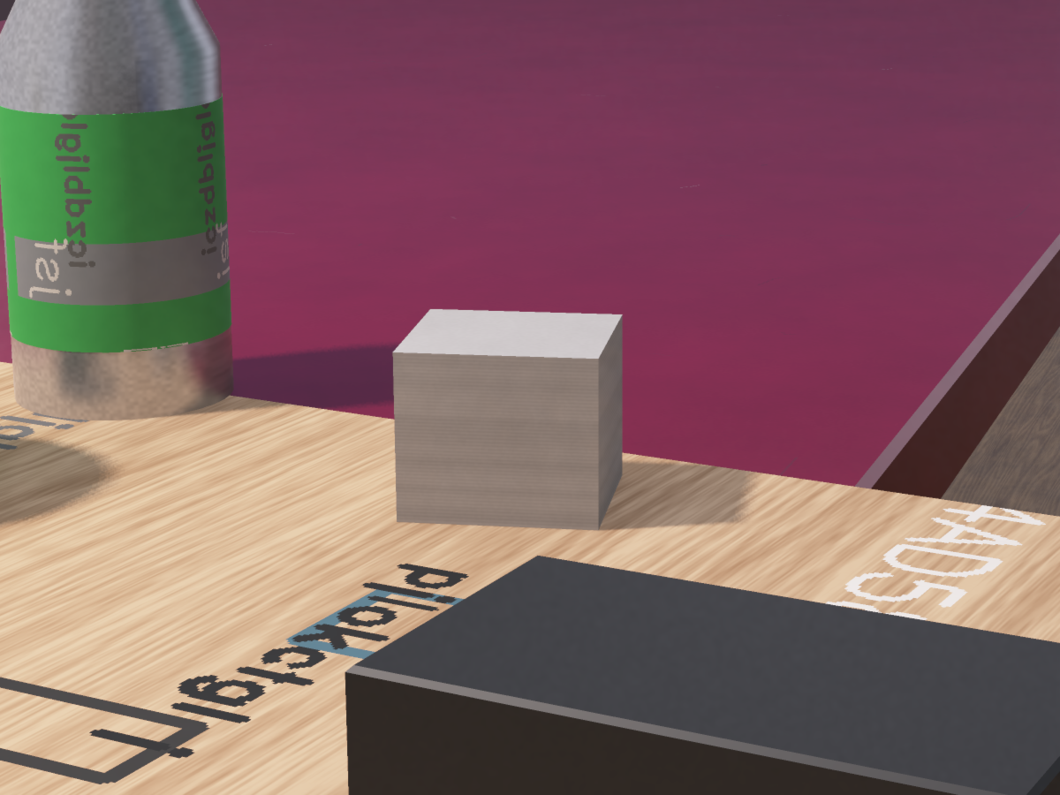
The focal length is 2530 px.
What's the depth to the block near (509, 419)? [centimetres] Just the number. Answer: 46.3
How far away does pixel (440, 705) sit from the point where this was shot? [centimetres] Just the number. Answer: 31.3
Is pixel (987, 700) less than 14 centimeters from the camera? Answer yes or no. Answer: No.
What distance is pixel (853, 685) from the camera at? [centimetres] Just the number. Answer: 31.1
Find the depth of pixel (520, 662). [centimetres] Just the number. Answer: 31.9
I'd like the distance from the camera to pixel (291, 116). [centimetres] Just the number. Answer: 96.5
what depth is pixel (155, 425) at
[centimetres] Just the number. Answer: 53.8
